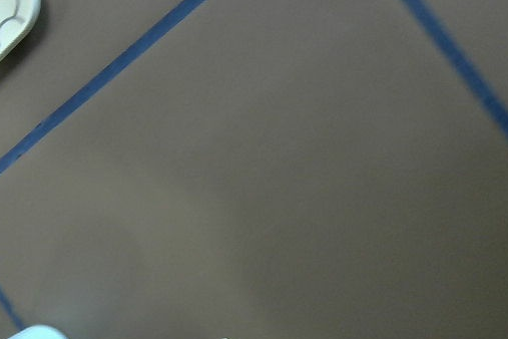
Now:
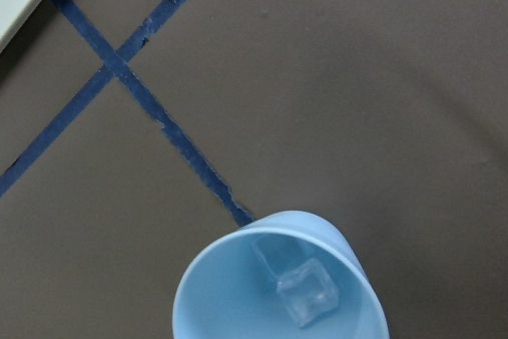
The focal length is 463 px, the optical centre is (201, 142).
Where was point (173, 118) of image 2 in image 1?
out of view
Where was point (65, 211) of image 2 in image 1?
out of view
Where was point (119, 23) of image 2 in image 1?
out of view
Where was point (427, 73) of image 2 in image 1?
[114, 261]
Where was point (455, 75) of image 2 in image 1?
[128, 266]
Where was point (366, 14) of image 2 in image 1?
[84, 220]
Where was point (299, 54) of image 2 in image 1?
[48, 234]
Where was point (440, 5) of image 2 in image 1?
[122, 224]
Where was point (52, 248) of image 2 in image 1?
out of view
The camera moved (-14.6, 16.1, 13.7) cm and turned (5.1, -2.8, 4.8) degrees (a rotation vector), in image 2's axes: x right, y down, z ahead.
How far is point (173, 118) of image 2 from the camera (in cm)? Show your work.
Same point in image 1: out of view, so can't triangulate
Depth ≈ 25.7 cm
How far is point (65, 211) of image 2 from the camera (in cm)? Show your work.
Same point in image 1: out of view, so can't triangulate
Depth ≈ 28.3 cm
